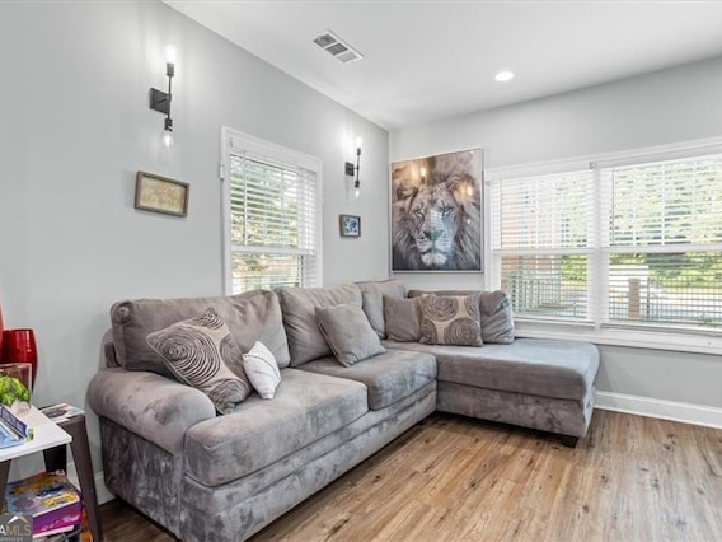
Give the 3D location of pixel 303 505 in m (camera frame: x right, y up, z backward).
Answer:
(-0.29, -1.17, -2.01)

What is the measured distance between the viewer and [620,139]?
3.31 m

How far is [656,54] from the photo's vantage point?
2.91m

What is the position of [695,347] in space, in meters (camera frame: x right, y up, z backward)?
(2.50, -0.57, -3.03)

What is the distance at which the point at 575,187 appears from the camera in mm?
3532

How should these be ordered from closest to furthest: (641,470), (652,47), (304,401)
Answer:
1. (304,401)
2. (641,470)
3. (652,47)

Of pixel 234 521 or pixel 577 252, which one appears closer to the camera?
pixel 234 521

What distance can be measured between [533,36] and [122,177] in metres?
2.68

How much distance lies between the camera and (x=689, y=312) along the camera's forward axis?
3115 millimetres

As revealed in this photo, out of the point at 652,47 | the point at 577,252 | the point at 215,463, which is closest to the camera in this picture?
the point at 215,463

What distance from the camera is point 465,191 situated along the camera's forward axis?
4.02m

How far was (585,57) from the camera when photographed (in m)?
2.95

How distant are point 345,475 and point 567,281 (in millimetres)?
2548

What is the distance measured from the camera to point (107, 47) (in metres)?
2.10

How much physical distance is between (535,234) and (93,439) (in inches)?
143

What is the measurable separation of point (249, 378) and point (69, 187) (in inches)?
50.6

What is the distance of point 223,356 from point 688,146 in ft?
11.7

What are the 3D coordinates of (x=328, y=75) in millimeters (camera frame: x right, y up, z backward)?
(-259, 1553, -3215)

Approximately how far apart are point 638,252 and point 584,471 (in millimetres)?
1867

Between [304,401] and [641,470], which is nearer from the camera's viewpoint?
[304,401]

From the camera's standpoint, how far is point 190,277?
2509 mm

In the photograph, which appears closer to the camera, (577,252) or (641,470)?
(641,470)

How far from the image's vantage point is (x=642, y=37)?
2.70 metres
